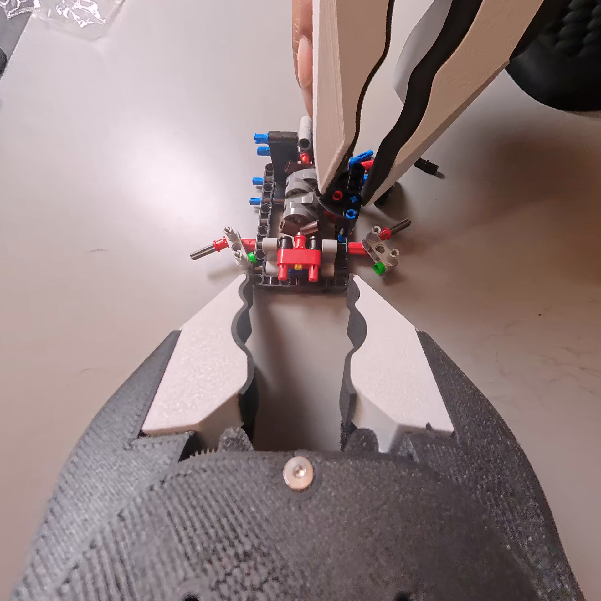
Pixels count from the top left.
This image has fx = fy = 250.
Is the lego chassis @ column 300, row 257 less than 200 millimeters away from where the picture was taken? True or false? true
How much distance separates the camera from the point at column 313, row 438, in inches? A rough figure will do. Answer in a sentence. The point at column 313, row 438 lies at roughly 5 inches from the camera.
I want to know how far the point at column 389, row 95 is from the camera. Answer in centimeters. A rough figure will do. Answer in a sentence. The range from the camera to the point at column 389, row 95 is 19 centimeters.
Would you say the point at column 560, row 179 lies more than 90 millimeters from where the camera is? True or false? true
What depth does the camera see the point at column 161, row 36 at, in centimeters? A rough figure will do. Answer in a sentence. The camera sees the point at column 161, row 36 at a depth of 22 centimeters.
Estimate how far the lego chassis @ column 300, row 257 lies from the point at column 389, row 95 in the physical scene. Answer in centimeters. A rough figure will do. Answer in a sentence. distance from the point at column 389, row 95 to the lego chassis @ column 300, row 257 is roughly 16 centimeters
